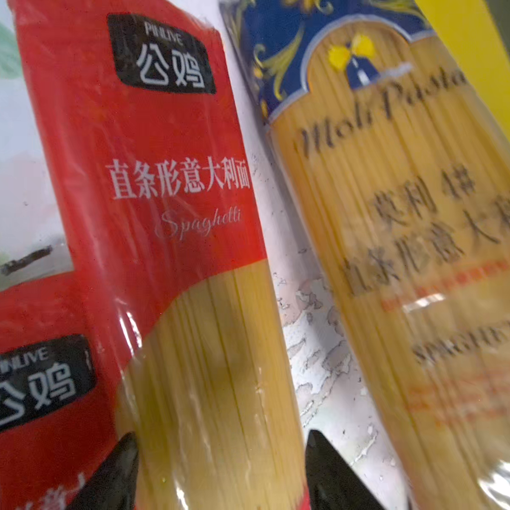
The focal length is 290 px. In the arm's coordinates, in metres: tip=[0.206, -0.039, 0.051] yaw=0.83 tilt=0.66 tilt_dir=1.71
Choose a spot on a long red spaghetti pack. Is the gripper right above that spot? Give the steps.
Long red spaghetti pack: pixel (127, 73)
Going straight down, the gripper lands at: (208, 435)
Offset right in the picture: about -0.027 m
Offset up in the picture: about 0.115 m
Picture right, in the arm's axes = (cos(yaw), sin(yaw)) = (cos(0.83), sin(0.83)) = (0.675, 0.738)
Picture up, in the arm's axes = (-sin(yaw), cos(yaw)) = (-0.738, 0.675)
Move = offset right * picture right + offset up * picture up = -0.027 * (0.675, 0.738) + 0.115 * (-0.738, 0.675) = (-0.103, 0.058) m
Goal = tip + move = (0.206, -0.039) + (-0.103, 0.058) = (0.103, 0.019) m
Distance to move = sqrt((-0.103)^2 + 0.058^2) = 0.118 m
Lined up (within 0.02 m)? 0.118 >= 0.02, so no
